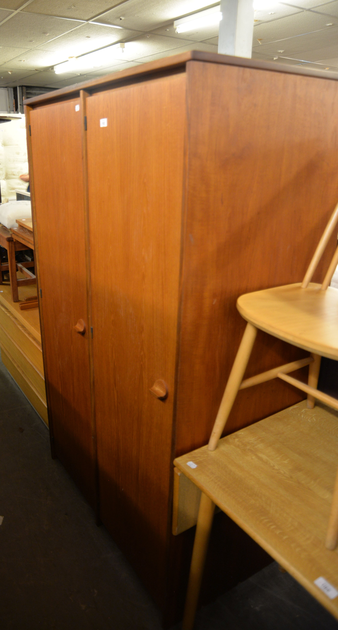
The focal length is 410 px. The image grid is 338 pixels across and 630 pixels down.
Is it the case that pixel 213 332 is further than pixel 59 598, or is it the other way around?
pixel 59 598

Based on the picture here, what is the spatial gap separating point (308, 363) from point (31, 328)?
174cm

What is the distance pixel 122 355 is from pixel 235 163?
2.25ft

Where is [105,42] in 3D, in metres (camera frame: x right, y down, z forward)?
(-1.06, -4.52, 6.86)

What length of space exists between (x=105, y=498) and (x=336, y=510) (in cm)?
111

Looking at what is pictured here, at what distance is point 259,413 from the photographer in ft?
4.37

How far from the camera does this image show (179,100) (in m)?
0.91

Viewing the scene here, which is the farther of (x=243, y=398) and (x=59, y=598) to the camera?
(x=59, y=598)

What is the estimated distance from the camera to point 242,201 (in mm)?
1023

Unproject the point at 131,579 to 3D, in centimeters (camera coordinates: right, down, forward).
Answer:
(-14, 101, 158)

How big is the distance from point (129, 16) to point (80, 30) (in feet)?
3.91

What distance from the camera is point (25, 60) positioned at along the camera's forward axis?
27.4ft

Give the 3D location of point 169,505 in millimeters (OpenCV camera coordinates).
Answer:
(2, 566, 1231)

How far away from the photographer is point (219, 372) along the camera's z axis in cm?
116

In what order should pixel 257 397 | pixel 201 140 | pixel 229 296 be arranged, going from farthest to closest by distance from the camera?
pixel 257 397 → pixel 229 296 → pixel 201 140

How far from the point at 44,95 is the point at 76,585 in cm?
187

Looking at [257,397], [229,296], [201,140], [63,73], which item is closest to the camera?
[201,140]

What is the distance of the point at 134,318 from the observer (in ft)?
4.07

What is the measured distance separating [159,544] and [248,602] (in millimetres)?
479

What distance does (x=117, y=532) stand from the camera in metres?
1.64

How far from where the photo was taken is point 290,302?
3.42ft

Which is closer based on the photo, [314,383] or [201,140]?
[201,140]

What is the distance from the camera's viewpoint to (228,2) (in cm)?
301
